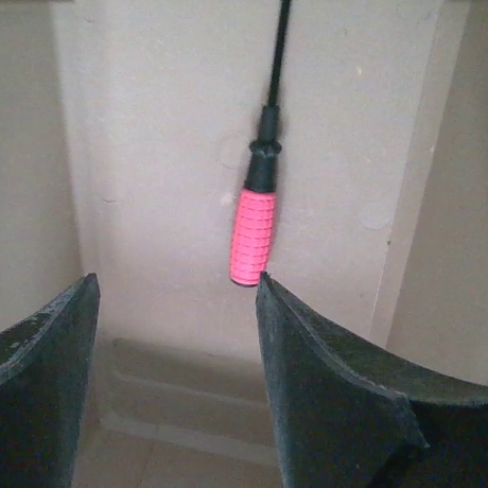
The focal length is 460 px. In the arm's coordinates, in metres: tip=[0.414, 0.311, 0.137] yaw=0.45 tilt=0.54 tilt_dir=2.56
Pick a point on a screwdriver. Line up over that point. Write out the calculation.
Screwdriver: pixel (254, 233)
Going straight down, the gripper lands at: (238, 179)
Gap right in the picture ≈ 0.012 m
Gap up in the picture ≈ -0.023 m
Picture right, in the arm's axes = (cos(yaw), sin(yaw)) = (cos(0.45), sin(0.45)) = (0.900, 0.435)
Picture up, in the arm's axes = (-sin(yaw), cos(yaw)) = (-0.435, 0.900)
Move = gap right · picture right + gap up · picture up = 0.012 · (0.900, 0.435) + (-0.023) · (-0.435, 0.900) = (0.021, -0.015) m
Target = tip + move = (0.414, 0.311) + (0.021, -0.015) = (0.435, 0.296) m
Length of the move = √(0.021² + (-0.015)²) = 0.026 m
Lined up before moving (within 0.02 m)? 0.026 ≥ 0.02, so no
